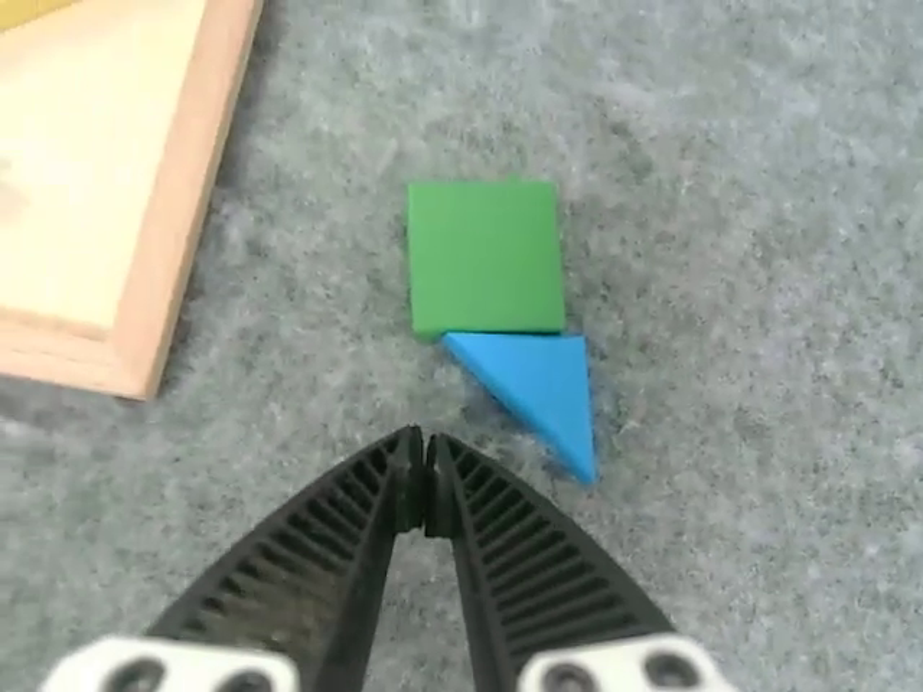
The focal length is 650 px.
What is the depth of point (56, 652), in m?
0.125
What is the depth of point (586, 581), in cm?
8.9
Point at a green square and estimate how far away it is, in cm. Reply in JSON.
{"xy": [486, 258], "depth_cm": 15.1}
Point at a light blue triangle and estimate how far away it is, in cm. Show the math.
Location: (537, 394)
Edge pixels: (512, 414), (585, 341)
Apparent span = √((585 - 512)² + (414 - 341)²) = 103 px
True span ≈ 2.4 cm
Depth = focal length · true span / apparent span = 650 · 2.4 / 103 = 15.1 cm
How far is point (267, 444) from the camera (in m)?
0.141
